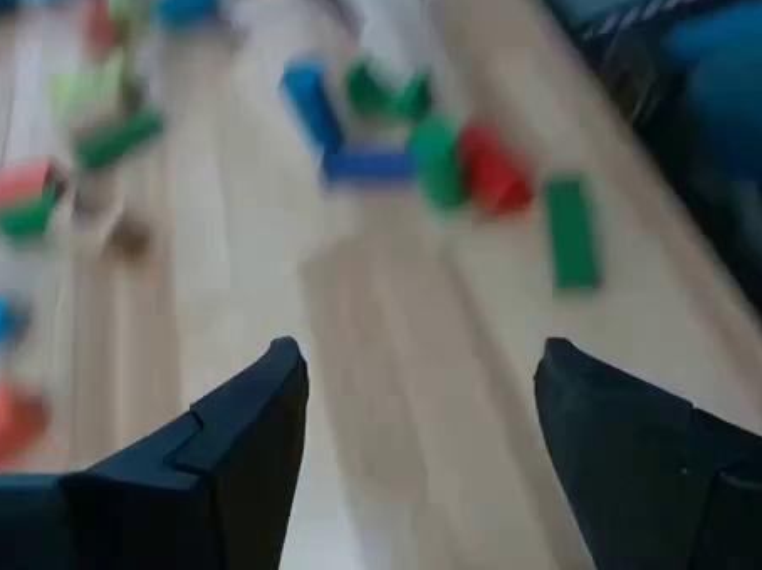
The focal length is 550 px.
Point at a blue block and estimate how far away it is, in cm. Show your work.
Pixel: (302, 77)
Edge pixels: (298, 62), (325, 152)
Size in the image = sqrt((325 - 298)**2 + (152 - 62)**2) = 94 px
True size ~ 6.5 cm
Depth = focal length * true size / size in the image = 550 * 6.5 / 94 = 38.0 cm
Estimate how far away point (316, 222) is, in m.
0.374
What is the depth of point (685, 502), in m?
0.063
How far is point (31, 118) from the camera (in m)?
0.504
